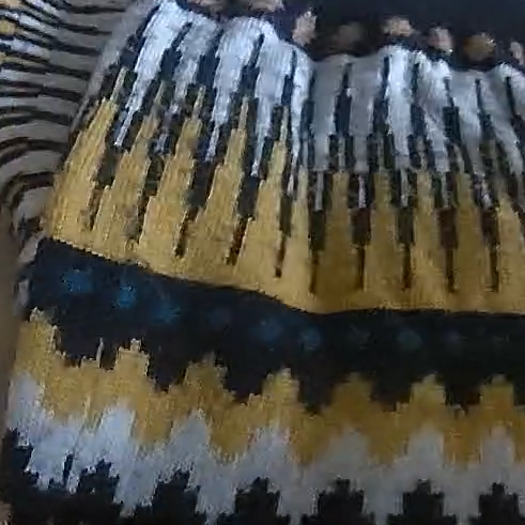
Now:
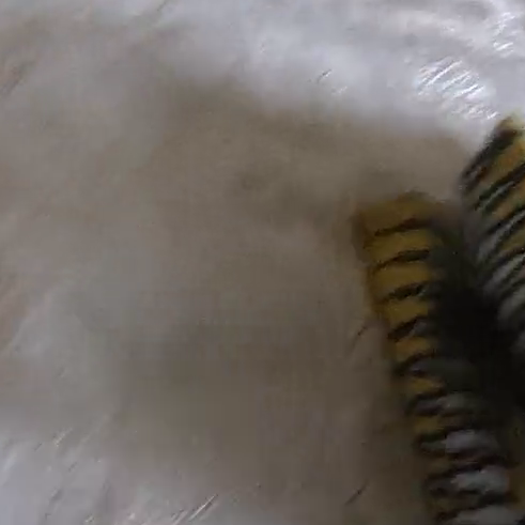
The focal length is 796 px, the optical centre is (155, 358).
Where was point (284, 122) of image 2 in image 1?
out of view
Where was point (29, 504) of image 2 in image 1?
out of view
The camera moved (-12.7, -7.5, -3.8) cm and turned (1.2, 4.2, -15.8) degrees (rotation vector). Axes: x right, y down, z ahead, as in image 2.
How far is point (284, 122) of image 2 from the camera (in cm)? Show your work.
Match in image 1: out of view, so can't triangulate
Depth ≈ 28.2 cm
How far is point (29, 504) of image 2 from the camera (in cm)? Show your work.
Match in image 1: out of view, so can't triangulate
Depth ≈ 19.0 cm
